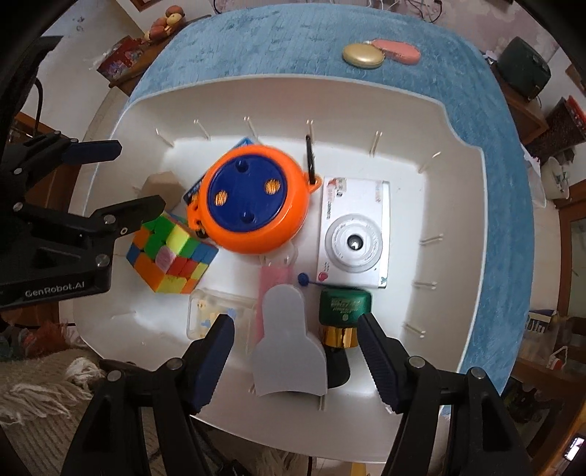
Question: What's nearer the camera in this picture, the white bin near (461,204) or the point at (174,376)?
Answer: the point at (174,376)

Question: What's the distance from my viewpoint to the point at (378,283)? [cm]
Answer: about 16.4 cm

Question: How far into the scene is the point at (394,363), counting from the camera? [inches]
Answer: about 2.9 in

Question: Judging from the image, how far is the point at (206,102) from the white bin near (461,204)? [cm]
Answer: about 22.0 cm

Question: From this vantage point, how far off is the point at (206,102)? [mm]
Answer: about 153 mm

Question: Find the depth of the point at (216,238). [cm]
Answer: about 13.7 cm

